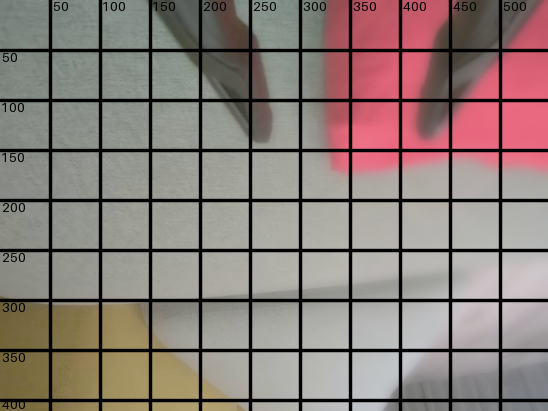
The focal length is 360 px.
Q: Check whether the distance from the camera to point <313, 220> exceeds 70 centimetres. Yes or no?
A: no
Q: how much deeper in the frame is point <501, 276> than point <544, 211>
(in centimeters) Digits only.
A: 112.7
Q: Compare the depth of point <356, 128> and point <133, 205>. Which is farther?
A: point <133, 205>
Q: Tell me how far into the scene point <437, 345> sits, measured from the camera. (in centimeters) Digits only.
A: 225.6
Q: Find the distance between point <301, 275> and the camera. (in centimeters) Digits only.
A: 39.3
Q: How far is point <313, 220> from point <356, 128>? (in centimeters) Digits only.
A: 12.8
